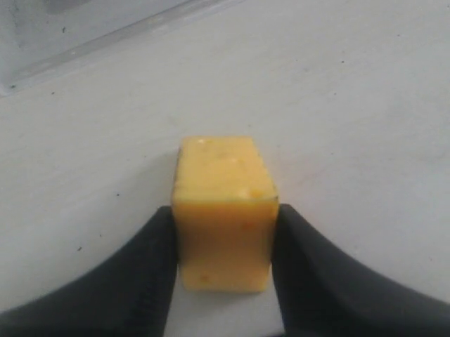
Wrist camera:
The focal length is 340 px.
In this image, is the yellow sponge narrower than 0.8 inches? (Y/N)
N
Actual length of the yellow sponge, please.
around 2.5 inches
i need the depth for the yellow sponge
That's 4.2 inches.
